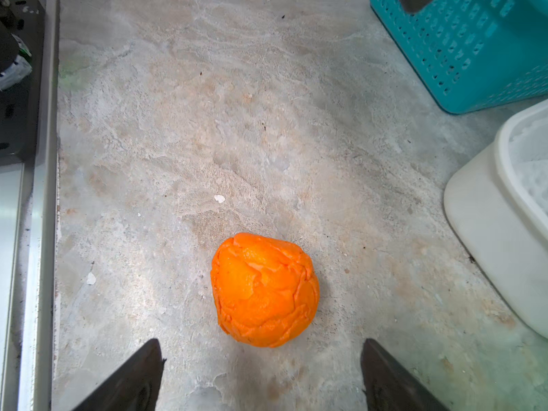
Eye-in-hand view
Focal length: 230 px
Of the table at [259, 124] and the bare orange at [264, 289], nearest the camera position is the bare orange.
From where the picture was taken, pixel [454, 341] is about 177 mm away.
The table at [259, 124] and the bare orange at [264, 289] sit about 169 mm from each other.
The depth of pixel [191, 211] is 191 mm.
Of pixel [271, 31] and pixel [350, 307], the lower depth value goes to pixel [350, 307].
Measured point to point, pixel [275, 356] and pixel [350, 307] are 66 mm apart.
